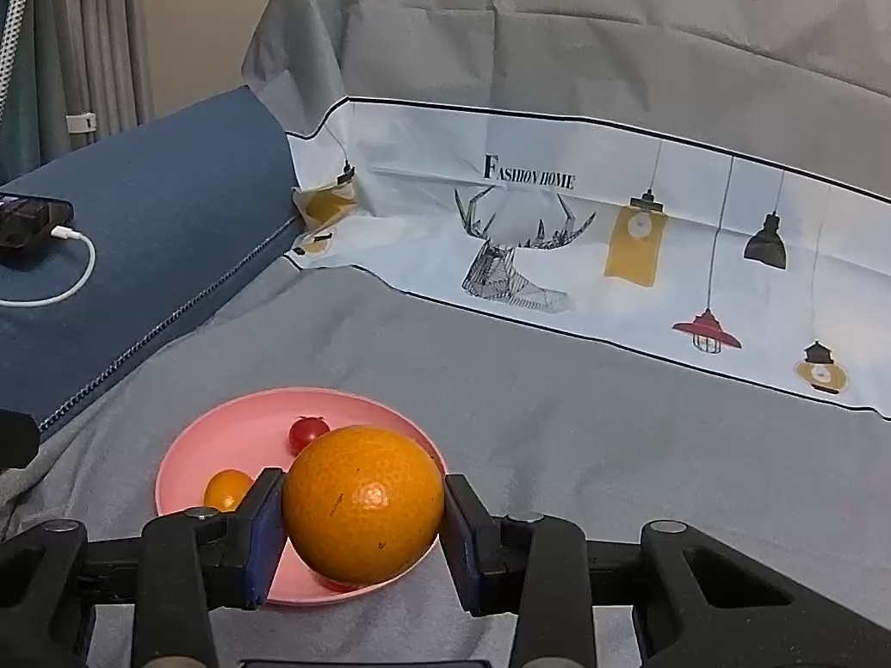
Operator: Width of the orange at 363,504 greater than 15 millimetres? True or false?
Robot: true
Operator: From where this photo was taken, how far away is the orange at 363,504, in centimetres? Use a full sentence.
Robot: From where the picture was taken, the orange at 363,504 is about 12.0 centimetres away.
